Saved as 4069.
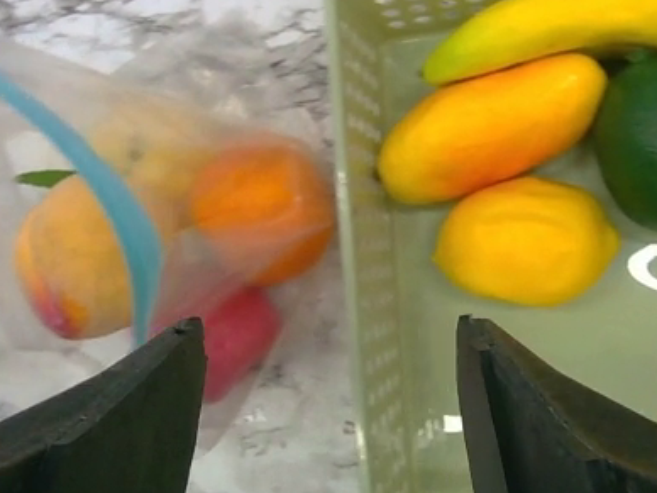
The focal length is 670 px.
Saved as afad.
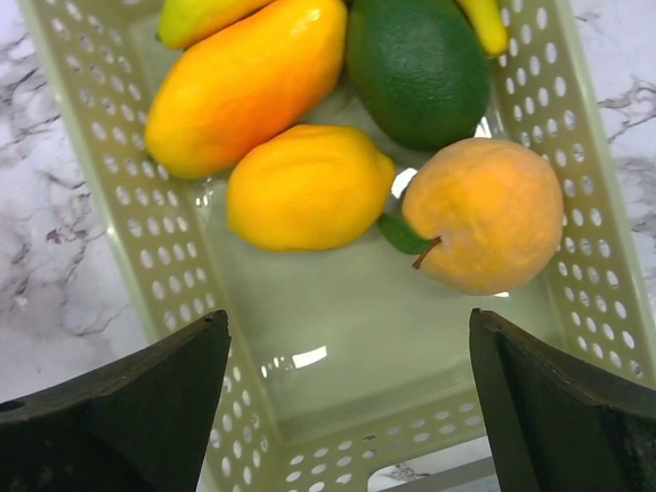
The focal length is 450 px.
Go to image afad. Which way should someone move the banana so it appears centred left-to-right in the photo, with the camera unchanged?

left

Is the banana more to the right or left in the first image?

right

